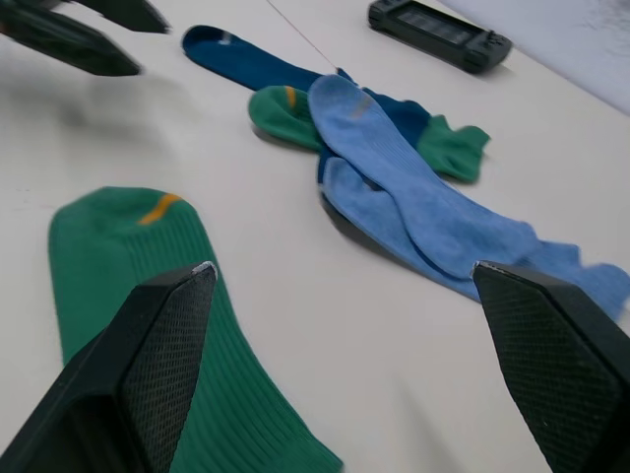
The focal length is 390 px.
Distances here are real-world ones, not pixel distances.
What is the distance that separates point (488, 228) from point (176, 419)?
0.257 metres

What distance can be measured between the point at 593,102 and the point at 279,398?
2.092 ft

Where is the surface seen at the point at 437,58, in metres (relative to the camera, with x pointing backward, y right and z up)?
(-0.554, 0.183, 0.257)

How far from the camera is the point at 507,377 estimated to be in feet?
0.285

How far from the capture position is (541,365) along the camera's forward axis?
0.239ft

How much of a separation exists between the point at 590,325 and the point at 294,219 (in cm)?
21.2

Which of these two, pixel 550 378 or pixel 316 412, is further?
pixel 316 412

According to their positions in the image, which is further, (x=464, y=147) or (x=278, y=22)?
(x=278, y=22)

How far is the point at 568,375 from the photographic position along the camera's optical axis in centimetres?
6.6

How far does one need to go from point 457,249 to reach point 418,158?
10.1 centimetres

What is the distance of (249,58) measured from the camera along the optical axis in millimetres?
414

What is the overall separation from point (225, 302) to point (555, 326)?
0.165 metres

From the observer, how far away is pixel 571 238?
31.6cm

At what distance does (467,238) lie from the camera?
0.882ft

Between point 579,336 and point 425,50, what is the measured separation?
58.9cm

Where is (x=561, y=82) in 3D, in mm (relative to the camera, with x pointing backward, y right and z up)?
(-593, 392, 240)

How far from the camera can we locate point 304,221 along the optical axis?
0.875 feet

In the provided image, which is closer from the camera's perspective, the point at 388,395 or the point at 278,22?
the point at 388,395

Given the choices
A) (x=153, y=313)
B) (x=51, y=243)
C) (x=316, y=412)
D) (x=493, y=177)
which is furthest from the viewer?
(x=493, y=177)

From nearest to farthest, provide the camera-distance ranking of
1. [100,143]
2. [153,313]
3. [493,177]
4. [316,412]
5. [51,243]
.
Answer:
1. [153,313]
2. [316,412]
3. [51,243]
4. [100,143]
5. [493,177]

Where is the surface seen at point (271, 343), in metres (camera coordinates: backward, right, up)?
(-0.201, -0.021, -0.056)

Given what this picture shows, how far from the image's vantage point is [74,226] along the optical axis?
21.9 centimetres

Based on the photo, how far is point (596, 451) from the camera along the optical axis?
0.199 ft
